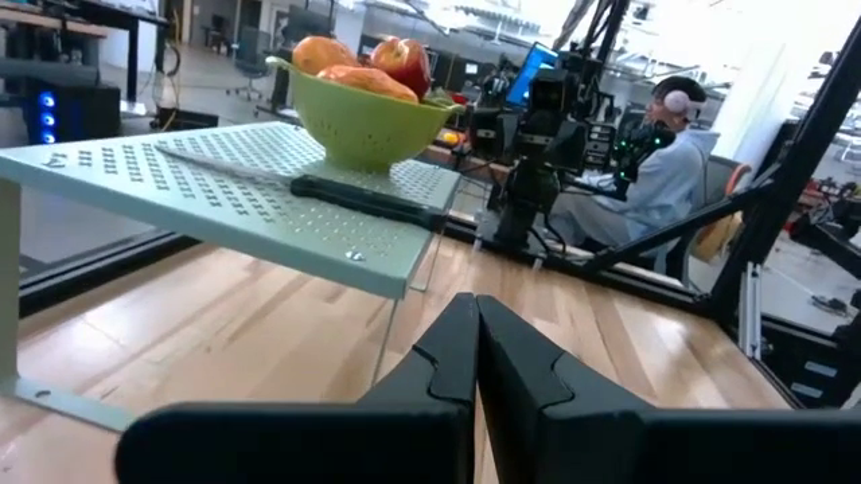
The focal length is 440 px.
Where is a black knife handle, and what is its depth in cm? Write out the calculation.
Position in the image: (345, 195)
Opposite edges: (291, 181), (444, 222)
Apparent span = √((444 − 291)² + (222 − 181)²) = 158 px
Actual span ≈ 10.2 cm
Distance = focal length × actual span ÷ apparent span = 440 × 10.2 ÷ 158 = 28.4 cm
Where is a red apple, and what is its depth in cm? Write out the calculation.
Position in the image: (398, 55)
Opposite edges: (380, 43), (430, 78)
Apparent span = √((430 − 380)² + (78 − 43)²) = 61 px
Actual span ≈ 6.0 cm
Distance = focal length × actual span ÷ apparent span = 440 × 6.0 ÷ 61 = 43.3 cm
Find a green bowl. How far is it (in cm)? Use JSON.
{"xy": [374, 129], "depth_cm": 35.4}
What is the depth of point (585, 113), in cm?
58.2
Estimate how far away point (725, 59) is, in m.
3.27
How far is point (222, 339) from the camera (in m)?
0.36
